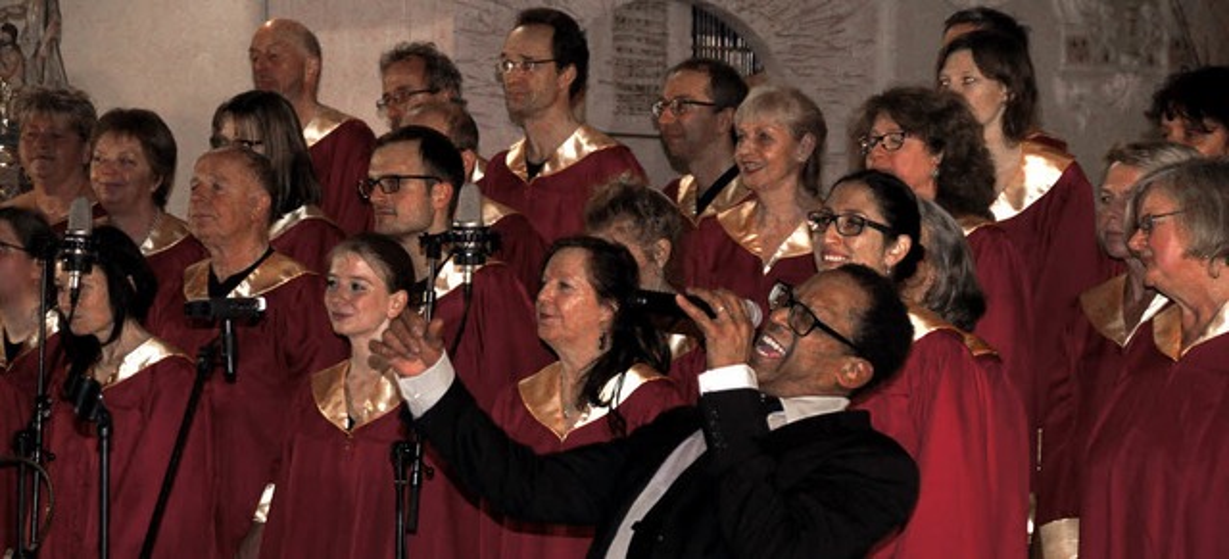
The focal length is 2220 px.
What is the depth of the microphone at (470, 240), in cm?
502.7
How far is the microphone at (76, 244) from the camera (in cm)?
582.8
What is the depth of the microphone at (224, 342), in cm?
511.3
